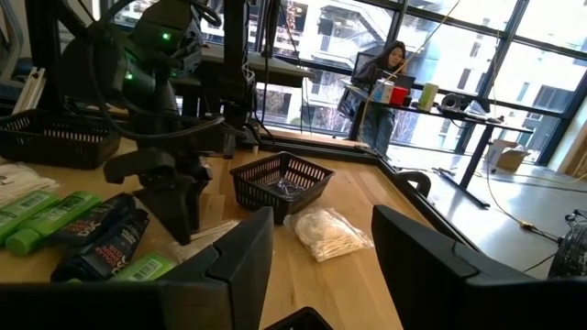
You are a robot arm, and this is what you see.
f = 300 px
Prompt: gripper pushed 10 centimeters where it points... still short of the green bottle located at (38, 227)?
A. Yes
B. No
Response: A. Yes

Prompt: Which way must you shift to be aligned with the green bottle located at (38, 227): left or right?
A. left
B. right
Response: A. left

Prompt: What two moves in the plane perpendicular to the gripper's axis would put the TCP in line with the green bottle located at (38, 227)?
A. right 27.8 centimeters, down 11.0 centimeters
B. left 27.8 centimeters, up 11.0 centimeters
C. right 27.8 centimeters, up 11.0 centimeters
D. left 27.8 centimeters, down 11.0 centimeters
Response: D. left 27.8 centimeters, down 11.0 centimeters

